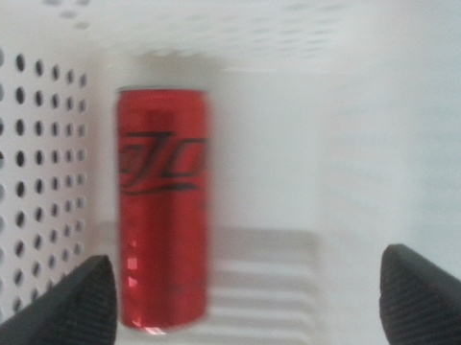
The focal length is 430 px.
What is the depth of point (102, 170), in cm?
28.9
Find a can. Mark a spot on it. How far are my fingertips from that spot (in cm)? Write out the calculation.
Where the fingertips would meet: at (252, 285), depth ≈ 11.9 cm
Can: at (161, 200), depth ≈ 23.4 cm
Forward = object depth − fingertip depth = 23.4 − 11.9 = 11.5 cm
Right of the fingertips ≈ -4.5 cm
Down from the fingertips ≈ -1.6 cm
Straight-line distance = √(forward² + right² + down²) = √(11.5² + (-4.5)² + (-1.6)²) = 12.5 cm
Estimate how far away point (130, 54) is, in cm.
27.7
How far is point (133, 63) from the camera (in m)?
0.28
